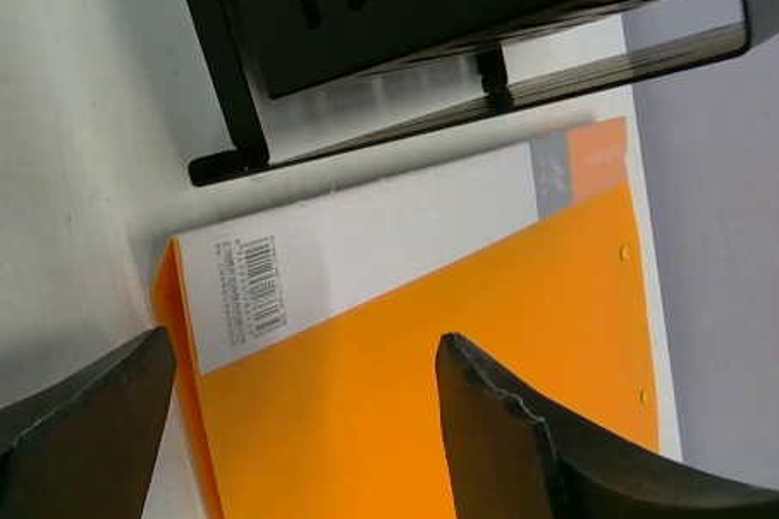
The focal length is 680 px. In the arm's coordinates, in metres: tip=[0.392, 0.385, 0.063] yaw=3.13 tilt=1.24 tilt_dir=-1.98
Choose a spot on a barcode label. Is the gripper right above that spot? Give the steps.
Barcode label: at (248, 262)
Spot straight below the gripper: (216, 351)
Error right in the picture ≈ 0.007 m
Error up in the picture ≈ 0.023 m
Picture right, in the arm's axes = (cos(yaw), sin(yaw)) = (cos(3.13), sin(3.13)) = (-1.000, 0.012)
Picture up, in the arm's axes = (-sin(yaw), cos(yaw)) = (-0.012, -1.000)
Move = error right × picture right + error up × picture up = 0.007 × (-1.000, 0.012) + 0.023 × (-0.012, -1.000) = (-0.007, -0.023) m
Target = tip + move = (0.392, 0.385) + (-0.007, -0.023) = (0.385, 0.362) m
Distance to move = √((-0.007)² + (-0.023)²) = 0.024 m
Lined up (within 0.02 m)? 0.024 ≥ 0.02, so no
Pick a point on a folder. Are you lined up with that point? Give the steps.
Folder: at (308, 313)
Spot straight below the gripper: (216, 351)
Error right in the picture ≈ 0.032 m
Error up in the picture ≈ 0.012 m
Picture right, in the arm's axes = (cos(yaw), sin(yaw)) = (cos(3.13), sin(3.13)) = (-1.000, 0.012)
Picture up, in the arm's axes = (-sin(yaw), cos(yaw)) = (-0.012, -1.000)
Move = error right × picture right + error up × picture up = 0.032 × (-1.000, 0.012) + 0.012 × (-0.012, -1.000) = (-0.032, -0.012) m
Target = tip + move = (0.392, 0.385) + (-0.032, -0.012) = (0.360, 0.373) m
Distance to move = √((-0.032)² + (-0.012)²) = 0.034 m
Lined up (within 0.02 m)? 0.034 ≥ 0.02, so no
